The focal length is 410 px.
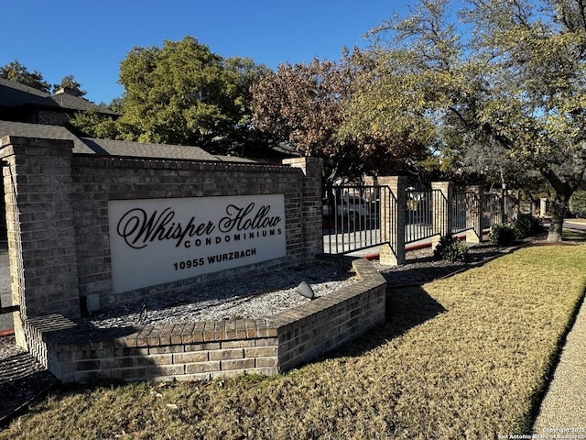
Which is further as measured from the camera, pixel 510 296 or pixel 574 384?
pixel 510 296

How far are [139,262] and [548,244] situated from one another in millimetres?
11879

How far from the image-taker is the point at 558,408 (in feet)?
10.5

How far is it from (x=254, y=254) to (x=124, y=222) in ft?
7.48

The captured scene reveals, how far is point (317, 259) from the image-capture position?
25.2 ft

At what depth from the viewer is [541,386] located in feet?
11.5

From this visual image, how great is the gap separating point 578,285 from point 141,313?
23.4ft

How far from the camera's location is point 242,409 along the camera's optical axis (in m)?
3.09

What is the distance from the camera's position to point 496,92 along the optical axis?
10.2 m

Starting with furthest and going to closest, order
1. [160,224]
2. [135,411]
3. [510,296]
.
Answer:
1. [510,296]
2. [160,224]
3. [135,411]

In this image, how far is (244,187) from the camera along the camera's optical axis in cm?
630

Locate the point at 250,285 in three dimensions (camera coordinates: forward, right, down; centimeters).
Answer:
(592, -62, 95)

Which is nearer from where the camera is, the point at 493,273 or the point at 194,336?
the point at 194,336

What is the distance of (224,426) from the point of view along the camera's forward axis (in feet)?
9.43

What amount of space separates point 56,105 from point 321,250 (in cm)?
2468

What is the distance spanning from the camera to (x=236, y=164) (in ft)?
20.3

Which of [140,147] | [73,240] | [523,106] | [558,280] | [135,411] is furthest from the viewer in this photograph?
[140,147]

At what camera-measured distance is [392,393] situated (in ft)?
11.0

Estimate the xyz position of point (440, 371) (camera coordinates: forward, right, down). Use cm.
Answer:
(372, 135, 139)

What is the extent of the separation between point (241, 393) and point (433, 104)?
31.3 feet

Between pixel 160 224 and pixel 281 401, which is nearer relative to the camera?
pixel 281 401

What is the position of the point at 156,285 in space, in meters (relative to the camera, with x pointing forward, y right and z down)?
(5.16, -1.74, 0.83)

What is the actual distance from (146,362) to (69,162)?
7.42 ft
